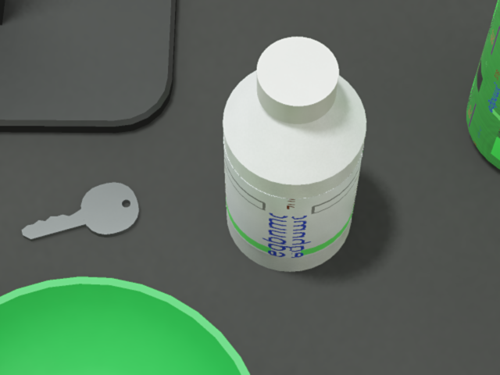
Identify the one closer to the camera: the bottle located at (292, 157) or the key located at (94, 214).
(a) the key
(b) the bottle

(b)

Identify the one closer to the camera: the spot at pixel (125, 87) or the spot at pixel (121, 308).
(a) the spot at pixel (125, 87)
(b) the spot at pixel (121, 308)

(b)

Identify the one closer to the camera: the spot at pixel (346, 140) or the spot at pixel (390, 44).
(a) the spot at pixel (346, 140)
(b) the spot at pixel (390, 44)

(a)

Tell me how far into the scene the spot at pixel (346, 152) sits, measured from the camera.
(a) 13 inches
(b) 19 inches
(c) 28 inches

(b)

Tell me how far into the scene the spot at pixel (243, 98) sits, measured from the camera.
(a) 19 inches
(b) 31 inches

(a)

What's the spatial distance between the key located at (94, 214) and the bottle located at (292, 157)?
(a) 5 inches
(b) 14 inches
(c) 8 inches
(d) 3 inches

(a)

